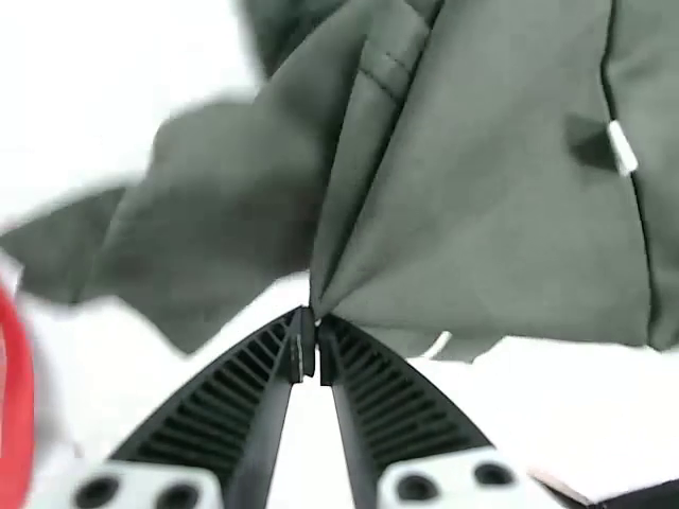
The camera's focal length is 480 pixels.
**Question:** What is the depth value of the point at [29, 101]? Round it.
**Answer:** ~18 cm

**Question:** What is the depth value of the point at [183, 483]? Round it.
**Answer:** ~7 cm

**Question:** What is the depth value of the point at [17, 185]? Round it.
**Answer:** ~20 cm

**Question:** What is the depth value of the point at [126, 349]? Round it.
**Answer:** ~23 cm

